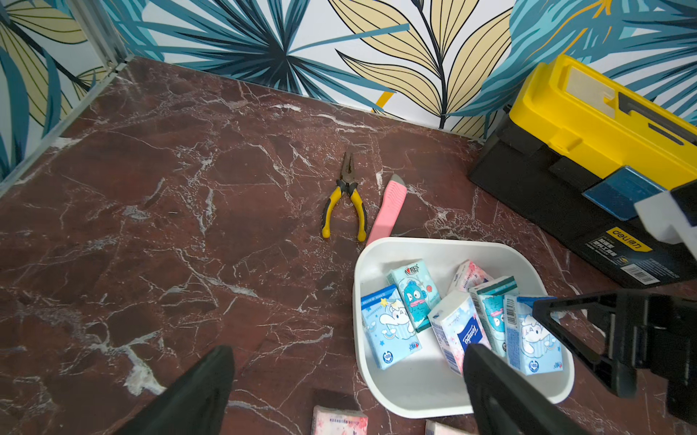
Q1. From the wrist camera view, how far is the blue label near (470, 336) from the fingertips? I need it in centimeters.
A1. 24.1 cm

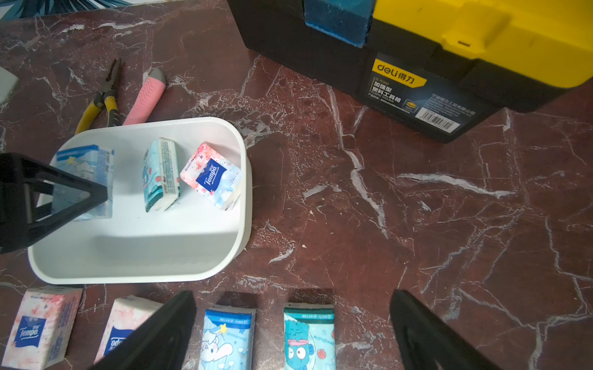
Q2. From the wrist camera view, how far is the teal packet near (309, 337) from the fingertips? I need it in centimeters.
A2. 15.0 cm

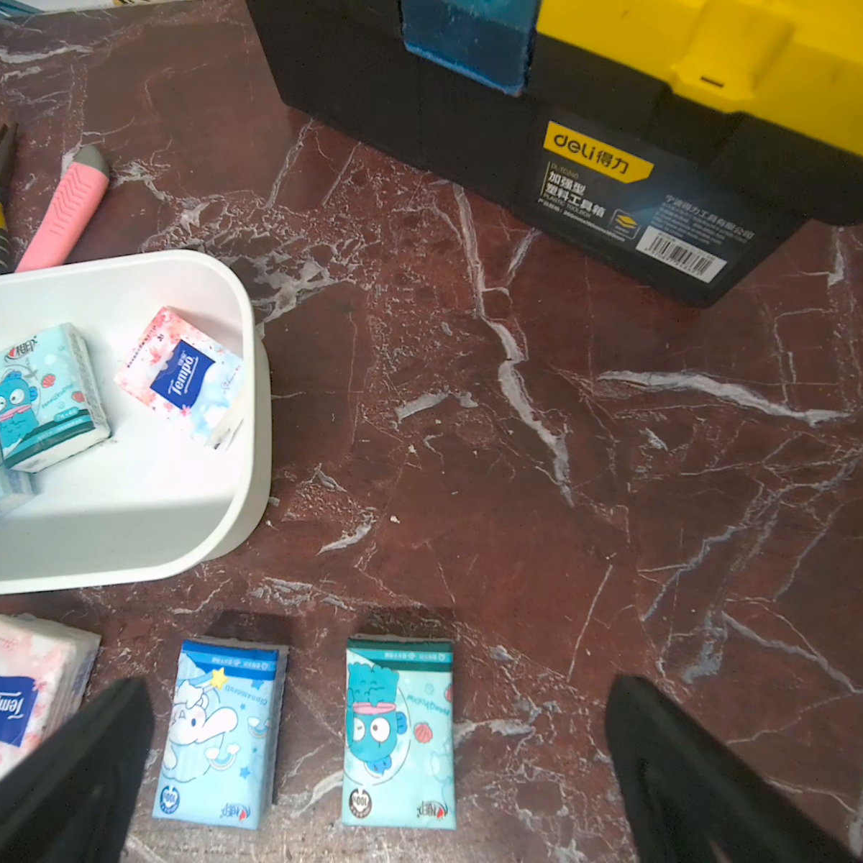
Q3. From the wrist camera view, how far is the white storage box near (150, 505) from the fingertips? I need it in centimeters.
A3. 24.6 cm

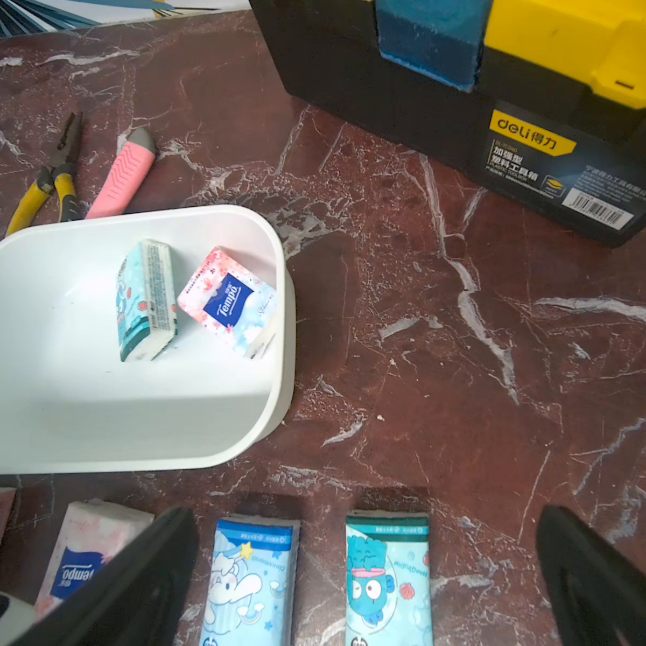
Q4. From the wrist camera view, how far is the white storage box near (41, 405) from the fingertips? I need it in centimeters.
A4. 33.9 cm

